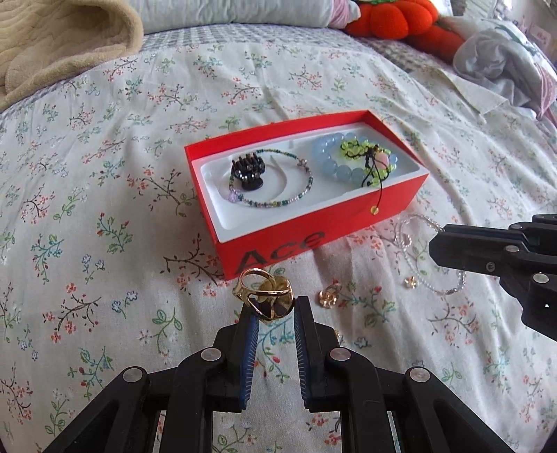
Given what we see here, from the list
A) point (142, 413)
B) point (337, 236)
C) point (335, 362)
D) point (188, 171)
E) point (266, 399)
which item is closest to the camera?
point (142, 413)

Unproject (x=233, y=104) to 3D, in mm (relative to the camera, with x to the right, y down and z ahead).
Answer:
(-67, -187, 332)

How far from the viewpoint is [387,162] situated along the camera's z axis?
0.169 metres

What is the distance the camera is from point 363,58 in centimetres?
39.8

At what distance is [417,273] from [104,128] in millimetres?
424

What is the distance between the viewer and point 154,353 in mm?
147

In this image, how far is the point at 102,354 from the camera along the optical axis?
0.448ft

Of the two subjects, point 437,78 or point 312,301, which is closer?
point 312,301

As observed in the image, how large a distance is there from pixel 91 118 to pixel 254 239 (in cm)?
38.1

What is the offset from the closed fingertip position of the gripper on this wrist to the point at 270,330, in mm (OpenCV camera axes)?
(-6, 31, 36)

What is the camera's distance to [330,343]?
0.282 ft

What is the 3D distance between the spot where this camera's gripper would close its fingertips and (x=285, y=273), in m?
0.063

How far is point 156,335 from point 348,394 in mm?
143

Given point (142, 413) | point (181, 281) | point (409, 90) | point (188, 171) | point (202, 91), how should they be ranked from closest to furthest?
point (142, 413)
point (181, 281)
point (188, 171)
point (202, 91)
point (409, 90)

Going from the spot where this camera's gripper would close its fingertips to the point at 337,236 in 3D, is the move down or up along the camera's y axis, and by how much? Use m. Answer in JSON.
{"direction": "up", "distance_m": 0.033}

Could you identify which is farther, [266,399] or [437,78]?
[437,78]

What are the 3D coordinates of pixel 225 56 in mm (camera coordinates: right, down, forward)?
(-89, -294, 342)

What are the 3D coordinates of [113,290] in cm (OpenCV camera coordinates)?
(-12.8, 4.3, 16.5)

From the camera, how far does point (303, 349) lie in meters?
0.085

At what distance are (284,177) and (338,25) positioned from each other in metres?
0.721

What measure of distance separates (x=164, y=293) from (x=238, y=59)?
14.74 inches

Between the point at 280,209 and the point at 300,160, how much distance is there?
5.4 cm

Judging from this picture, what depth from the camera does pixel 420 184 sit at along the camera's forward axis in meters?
0.193

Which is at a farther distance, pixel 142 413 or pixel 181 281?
pixel 181 281

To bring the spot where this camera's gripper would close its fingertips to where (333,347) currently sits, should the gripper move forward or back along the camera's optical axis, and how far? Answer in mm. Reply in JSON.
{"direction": "back", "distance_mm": 47}

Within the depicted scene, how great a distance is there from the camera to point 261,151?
0.197 metres

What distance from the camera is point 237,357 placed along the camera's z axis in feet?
0.253
